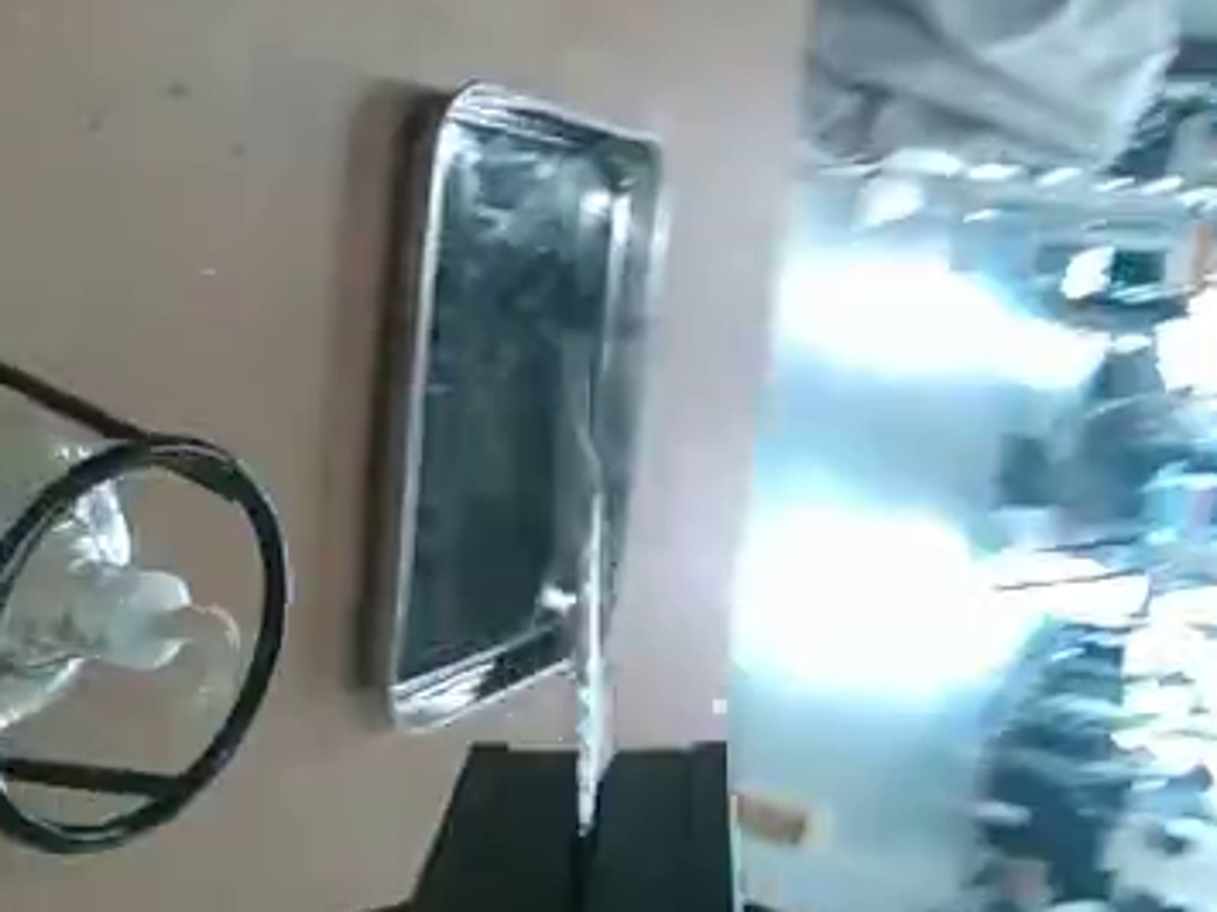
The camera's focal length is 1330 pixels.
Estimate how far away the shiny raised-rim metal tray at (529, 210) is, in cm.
60.3
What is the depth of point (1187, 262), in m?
5.357
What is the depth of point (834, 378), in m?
3.858
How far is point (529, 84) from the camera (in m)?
0.589
